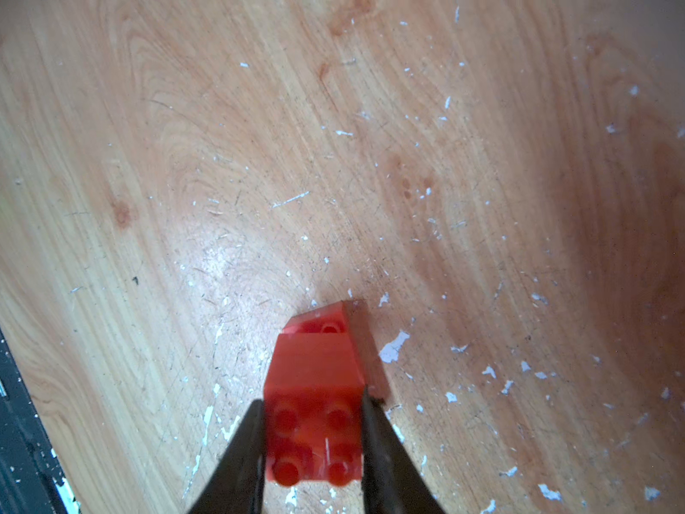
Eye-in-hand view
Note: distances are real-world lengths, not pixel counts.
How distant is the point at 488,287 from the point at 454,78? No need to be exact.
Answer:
10 centimeters.
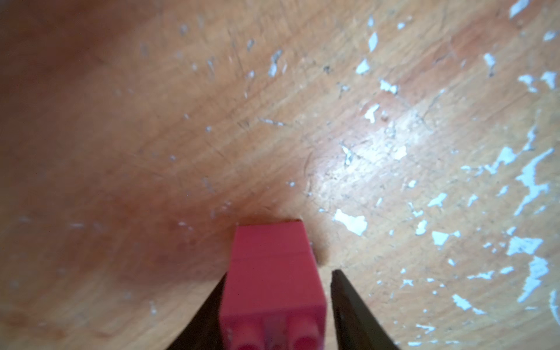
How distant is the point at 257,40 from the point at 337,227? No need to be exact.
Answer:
8 centimeters.
